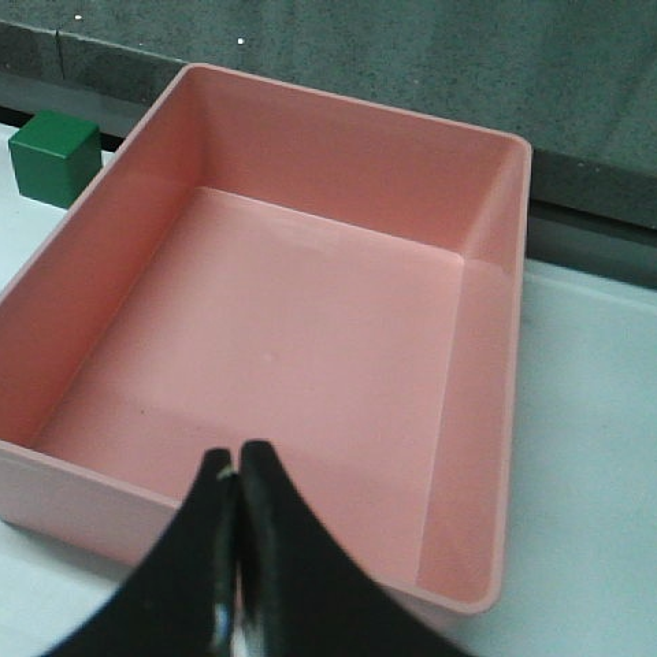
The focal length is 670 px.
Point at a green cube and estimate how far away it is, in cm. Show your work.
Location: (56, 147)
Endpoints: (42, 200), (65, 115)
Size in the image = sqrt((65 - 42)^2 + (200 - 115)^2) = 88 px
Physical size ≈ 6.6 cm
Distance from the camera = focal length * physical size / size in the image = 670 * 6.6 / 88 = 50.2 cm
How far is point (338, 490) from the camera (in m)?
0.374
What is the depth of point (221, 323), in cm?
44.8
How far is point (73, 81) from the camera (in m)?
0.533
